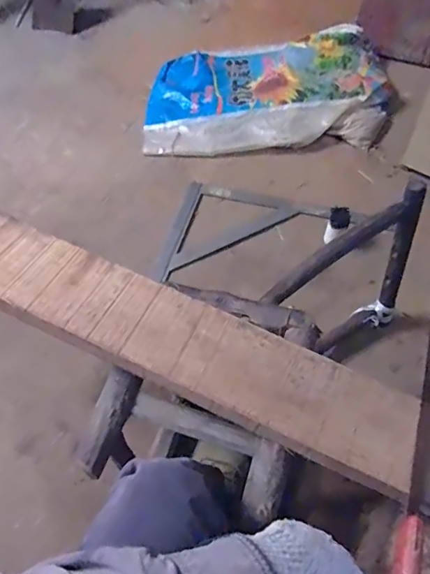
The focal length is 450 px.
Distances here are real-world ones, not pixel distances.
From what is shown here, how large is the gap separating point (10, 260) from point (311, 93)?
3.862ft

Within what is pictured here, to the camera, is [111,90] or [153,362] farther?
[111,90]

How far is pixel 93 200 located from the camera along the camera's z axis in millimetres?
1335

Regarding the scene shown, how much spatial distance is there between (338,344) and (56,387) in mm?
637

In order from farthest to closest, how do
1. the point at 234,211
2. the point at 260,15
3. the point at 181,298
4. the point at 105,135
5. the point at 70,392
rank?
the point at 260,15
the point at 105,135
the point at 234,211
the point at 70,392
the point at 181,298

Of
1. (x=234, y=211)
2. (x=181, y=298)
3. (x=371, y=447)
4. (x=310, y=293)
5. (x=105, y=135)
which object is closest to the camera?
(x=371, y=447)

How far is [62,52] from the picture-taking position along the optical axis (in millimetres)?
1693

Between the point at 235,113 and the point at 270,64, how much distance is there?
30.9 centimetres

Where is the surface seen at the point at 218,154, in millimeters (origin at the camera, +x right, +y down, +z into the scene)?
(10, -419, 1421)

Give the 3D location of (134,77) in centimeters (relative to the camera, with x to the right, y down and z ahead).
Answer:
(-28.2, -73.5, 157.3)

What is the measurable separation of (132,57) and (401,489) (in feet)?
5.305

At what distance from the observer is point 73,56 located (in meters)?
1.648

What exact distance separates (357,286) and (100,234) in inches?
28.91

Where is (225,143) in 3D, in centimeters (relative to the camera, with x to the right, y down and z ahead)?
(3.4, -45.5, 142.4)

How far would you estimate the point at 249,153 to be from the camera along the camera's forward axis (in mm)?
1435

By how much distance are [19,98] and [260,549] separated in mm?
1679

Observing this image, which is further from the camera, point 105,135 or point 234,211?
point 105,135

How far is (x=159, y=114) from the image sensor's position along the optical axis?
59.29 inches

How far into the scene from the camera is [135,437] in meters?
0.597

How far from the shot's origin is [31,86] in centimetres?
161.4

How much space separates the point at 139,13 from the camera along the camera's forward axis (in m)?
1.756

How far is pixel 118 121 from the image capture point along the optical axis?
147.4 centimetres

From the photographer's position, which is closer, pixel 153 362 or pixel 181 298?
pixel 153 362
